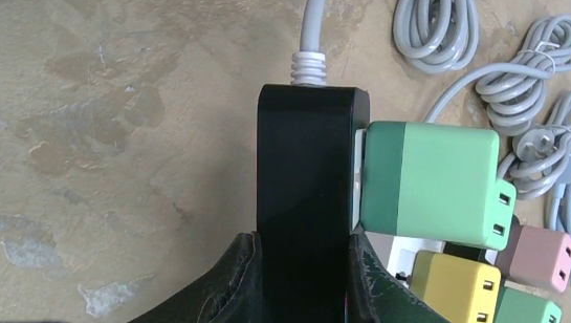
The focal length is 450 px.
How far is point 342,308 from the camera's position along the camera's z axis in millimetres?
136

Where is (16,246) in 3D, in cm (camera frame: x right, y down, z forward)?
(-10.1, 3.2, 18.0)

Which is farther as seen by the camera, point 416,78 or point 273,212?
point 416,78

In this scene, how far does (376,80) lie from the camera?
29.2cm

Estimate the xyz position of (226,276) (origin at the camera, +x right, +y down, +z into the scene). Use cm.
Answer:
(-1.3, 2.6, 10.4)

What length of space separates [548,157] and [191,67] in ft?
0.99

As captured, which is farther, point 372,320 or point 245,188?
point 245,188

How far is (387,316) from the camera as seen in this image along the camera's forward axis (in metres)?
0.08

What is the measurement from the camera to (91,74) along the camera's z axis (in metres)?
0.19

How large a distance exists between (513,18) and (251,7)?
0.28 m

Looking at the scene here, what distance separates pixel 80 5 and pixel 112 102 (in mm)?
40

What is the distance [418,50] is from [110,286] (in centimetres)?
22.6

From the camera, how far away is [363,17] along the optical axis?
284 millimetres

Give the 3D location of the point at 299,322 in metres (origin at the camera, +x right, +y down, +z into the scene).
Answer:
(0.004, 0.049, 0.137)

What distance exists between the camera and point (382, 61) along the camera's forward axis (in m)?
0.29

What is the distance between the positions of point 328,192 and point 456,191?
47 millimetres

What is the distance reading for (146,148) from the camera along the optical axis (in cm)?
20.7

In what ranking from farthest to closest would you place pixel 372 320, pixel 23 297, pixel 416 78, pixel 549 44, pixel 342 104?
pixel 549 44 > pixel 416 78 > pixel 23 297 > pixel 342 104 > pixel 372 320

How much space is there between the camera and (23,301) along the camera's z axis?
0.595ft

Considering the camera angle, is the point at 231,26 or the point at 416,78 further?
the point at 416,78

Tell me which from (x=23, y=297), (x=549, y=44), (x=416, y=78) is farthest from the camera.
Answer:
(x=549, y=44)

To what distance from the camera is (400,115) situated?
307mm

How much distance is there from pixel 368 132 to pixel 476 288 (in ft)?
0.44
